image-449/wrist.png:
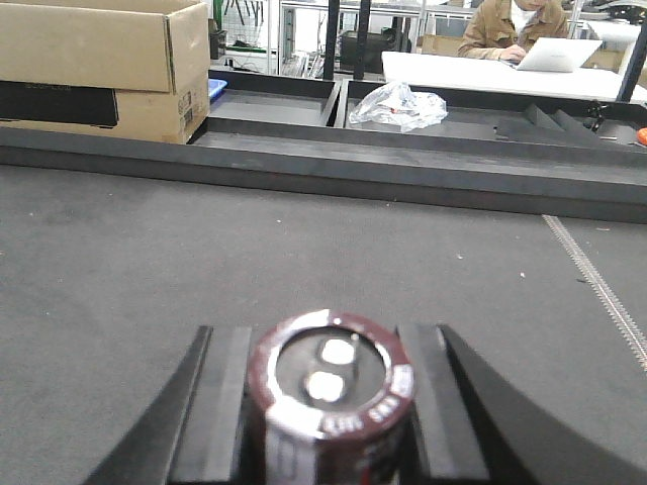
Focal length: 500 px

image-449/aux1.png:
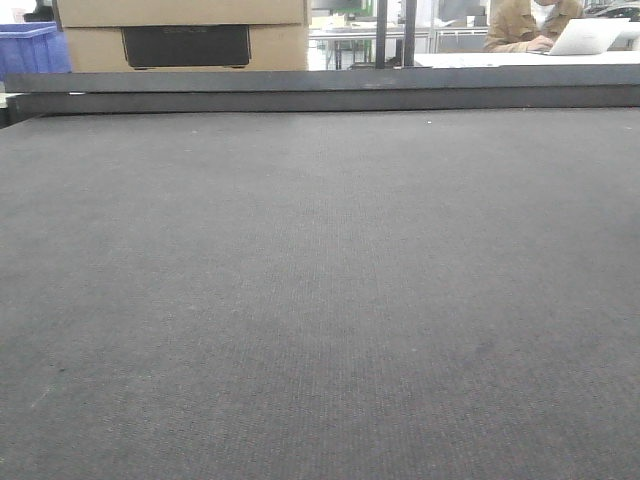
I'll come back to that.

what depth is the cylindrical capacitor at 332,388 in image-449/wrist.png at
9 cm.
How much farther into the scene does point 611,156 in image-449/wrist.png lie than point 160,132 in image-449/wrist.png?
17 cm.
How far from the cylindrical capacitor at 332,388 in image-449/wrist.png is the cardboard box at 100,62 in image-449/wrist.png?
95 cm.
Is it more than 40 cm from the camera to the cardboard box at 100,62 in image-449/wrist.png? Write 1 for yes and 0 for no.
1
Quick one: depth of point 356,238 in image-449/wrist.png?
83 cm.
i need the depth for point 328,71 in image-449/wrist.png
190 cm.
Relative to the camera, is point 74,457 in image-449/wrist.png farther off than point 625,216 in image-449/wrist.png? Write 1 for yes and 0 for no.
0
